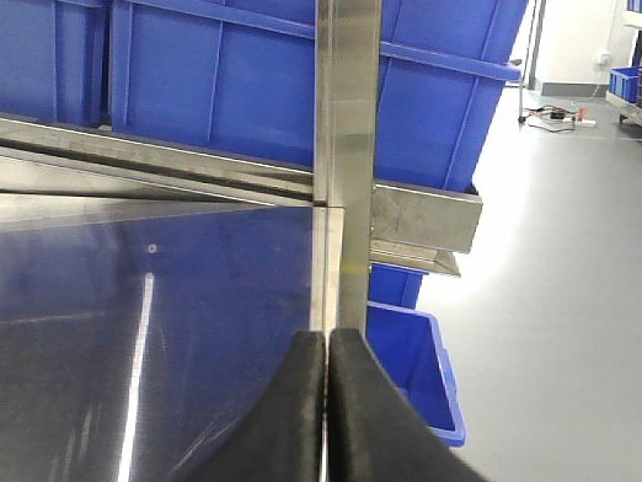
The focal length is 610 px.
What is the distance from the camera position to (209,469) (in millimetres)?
74

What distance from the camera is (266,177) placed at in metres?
0.695

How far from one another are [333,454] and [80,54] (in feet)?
2.317

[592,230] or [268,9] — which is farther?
[592,230]

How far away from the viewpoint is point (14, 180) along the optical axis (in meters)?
0.686

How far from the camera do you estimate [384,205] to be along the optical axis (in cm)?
70.8

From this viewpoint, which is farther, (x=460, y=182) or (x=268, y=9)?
(x=460, y=182)

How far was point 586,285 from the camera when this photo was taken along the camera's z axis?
7.072 feet

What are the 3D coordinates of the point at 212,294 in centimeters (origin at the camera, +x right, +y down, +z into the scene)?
(-8.6, 4.2, 48.2)

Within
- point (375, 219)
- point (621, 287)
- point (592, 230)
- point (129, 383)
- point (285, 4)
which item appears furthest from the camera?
point (592, 230)

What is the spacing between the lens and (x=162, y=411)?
35.9 cm

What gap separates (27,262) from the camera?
523 mm

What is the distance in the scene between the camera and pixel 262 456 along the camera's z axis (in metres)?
0.075

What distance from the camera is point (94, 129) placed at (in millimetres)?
711

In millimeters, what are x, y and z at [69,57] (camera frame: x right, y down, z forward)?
(-289, -212, 701)

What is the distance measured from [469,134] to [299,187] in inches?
8.22

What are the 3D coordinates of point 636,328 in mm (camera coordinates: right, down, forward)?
(981, 273, 1914)

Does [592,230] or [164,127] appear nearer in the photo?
[164,127]

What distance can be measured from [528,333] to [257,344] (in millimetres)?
1617

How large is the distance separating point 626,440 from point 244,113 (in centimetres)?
126.8

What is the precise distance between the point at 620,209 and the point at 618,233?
294mm

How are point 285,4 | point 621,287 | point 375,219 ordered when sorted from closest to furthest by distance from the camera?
point 285,4 → point 375,219 → point 621,287

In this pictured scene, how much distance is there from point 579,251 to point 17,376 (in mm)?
2364
